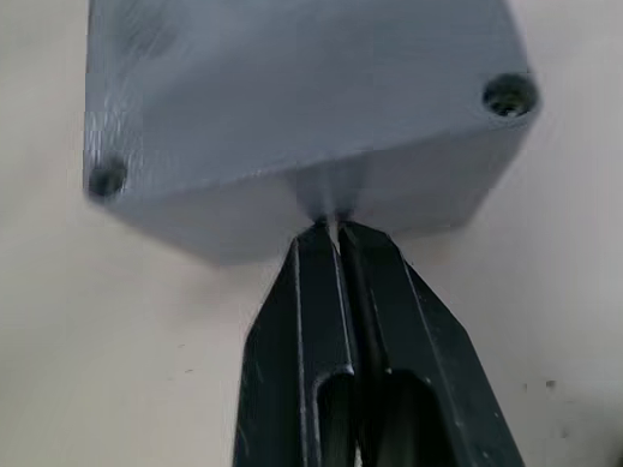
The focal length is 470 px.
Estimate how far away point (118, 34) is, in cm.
9.6
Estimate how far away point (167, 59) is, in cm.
9.1
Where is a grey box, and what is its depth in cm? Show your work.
Position in the image: (289, 72)
Edge pixels: (87, 90), (534, 90)
Span in the image = 534 - 87 = 447 px
Actual span ≈ 8.4 cm
Distance from the camera = focal length × actual span / span in the image = 470 × 8.4 / 447 = 8.8 cm
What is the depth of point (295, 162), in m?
0.079
